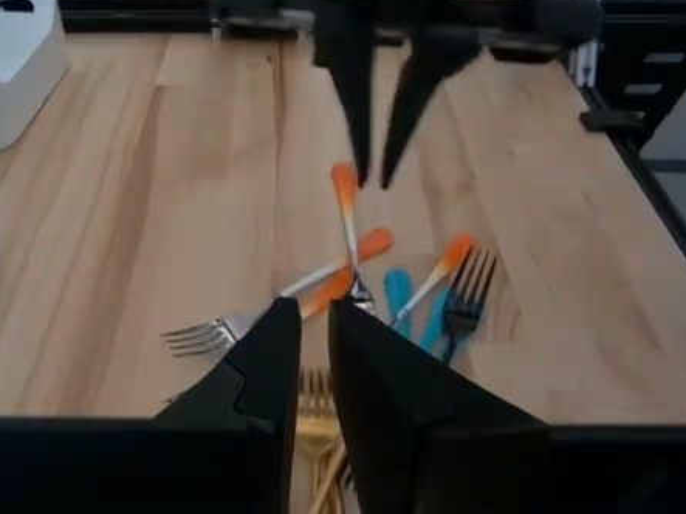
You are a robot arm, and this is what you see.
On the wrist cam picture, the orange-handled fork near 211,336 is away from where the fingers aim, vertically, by 13.2 centimetres down.
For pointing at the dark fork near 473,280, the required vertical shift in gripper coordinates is down.
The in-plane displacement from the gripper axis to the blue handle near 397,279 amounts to 8.4 centimetres right and 10.5 centimetres down.
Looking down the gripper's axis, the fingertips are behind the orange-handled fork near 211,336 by 21.7 centimetres.
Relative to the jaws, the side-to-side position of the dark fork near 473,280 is 14.3 centimetres right.
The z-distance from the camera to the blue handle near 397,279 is 38.8 centimetres.
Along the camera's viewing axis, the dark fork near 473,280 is 38.8 centimetres out.
